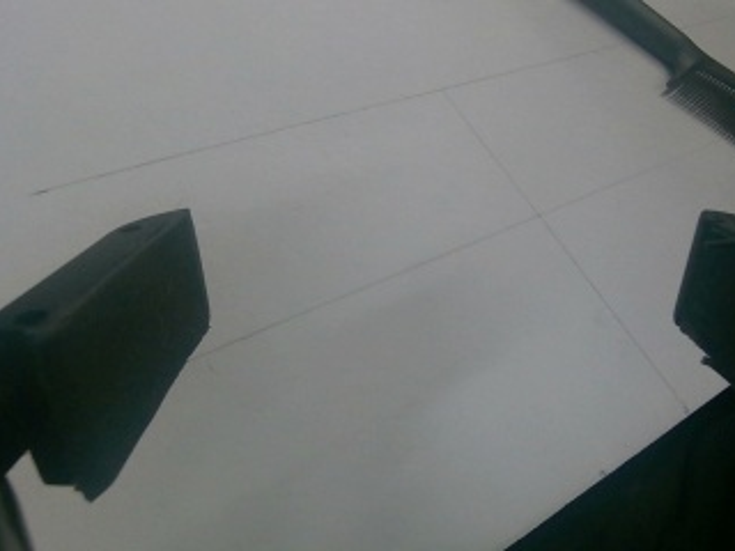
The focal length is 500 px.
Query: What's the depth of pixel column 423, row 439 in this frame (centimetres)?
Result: roughly 17.9 cm
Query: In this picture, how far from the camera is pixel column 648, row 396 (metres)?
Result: roughly 0.197 m
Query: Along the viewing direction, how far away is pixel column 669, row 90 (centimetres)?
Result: roughly 29.9 cm
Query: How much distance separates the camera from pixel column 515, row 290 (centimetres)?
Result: roughly 21.5 cm
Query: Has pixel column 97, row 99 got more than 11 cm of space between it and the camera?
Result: yep
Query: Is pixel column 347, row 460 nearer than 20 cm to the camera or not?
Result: yep
